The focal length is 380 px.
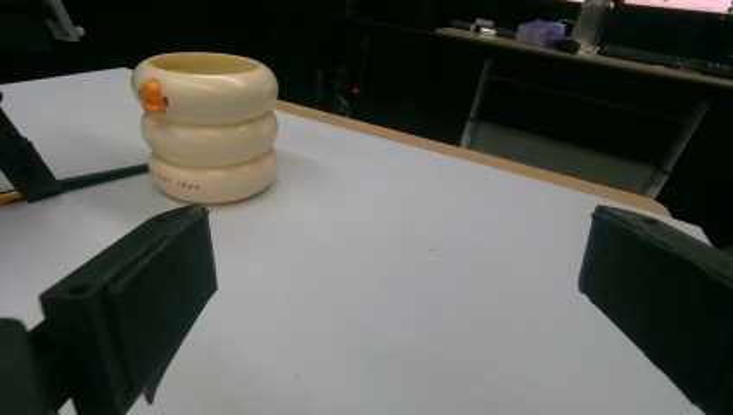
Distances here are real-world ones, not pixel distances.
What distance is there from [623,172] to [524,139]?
1.236 feet

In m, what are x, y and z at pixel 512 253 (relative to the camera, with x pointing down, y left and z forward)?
(0.033, -0.110, 0.280)

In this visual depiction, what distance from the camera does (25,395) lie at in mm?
45

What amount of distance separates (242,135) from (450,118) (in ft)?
4.96

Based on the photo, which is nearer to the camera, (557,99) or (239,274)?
(239,274)

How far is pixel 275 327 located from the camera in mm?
199

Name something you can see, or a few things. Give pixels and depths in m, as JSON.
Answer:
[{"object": "cup", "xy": [208, 130], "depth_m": 0.258}]

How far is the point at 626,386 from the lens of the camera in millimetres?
191

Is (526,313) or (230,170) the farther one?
(230,170)

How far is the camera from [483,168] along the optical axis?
0.41 m

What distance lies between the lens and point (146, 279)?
2.41 inches

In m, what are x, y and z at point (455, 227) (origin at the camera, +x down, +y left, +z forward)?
(0.015, -0.072, 0.300)

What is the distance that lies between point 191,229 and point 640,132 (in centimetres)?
166.6

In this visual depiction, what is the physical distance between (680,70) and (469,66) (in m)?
0.72

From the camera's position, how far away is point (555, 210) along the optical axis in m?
0.34

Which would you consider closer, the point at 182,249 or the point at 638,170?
the point at 182,249

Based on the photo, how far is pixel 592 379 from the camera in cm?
19.2

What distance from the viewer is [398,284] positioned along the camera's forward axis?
0.24 m
